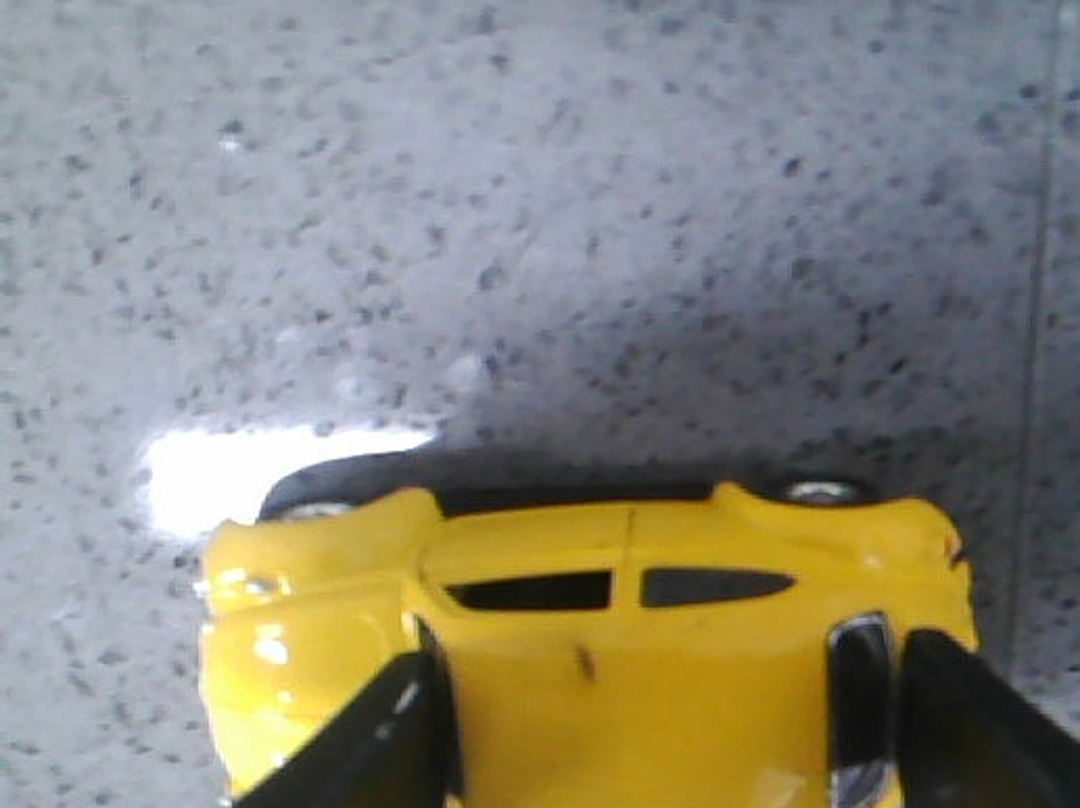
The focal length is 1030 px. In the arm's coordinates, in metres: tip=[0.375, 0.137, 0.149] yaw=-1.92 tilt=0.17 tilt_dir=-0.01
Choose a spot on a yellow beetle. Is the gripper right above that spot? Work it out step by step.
Yellow beetle: pixel (671, 667)
Going straight down, the gripper lands at: (688, 721)
Offset right in the image ≈ -0.001 m
Offset up in the image ≈ 0.009 m
Image right, in the arm's axes = (cos(yaw), sin(yaw)) = (cos(-1.92), sin(-1.92)) = (-0.342, -0.940)
Image up, in the arm's axes = (-sin(yaw), cos(yaw)) = (0.940, -0.342)
Move = offset right · image right + offset up · image up = -0.001 · (-0.342, -0.940) + 0.009 · (0.940, -0.342) = (0.009, -0.002) m
Target = tip + move = (0.375, 0.137) + (0.009, -0.002) = (0.384, 0.135) m
Distance to move = √(0.009² + (-0.002)²) = 0.009 m
Lined up (within 0.02 m)? 0.009 < 0.02, so yes
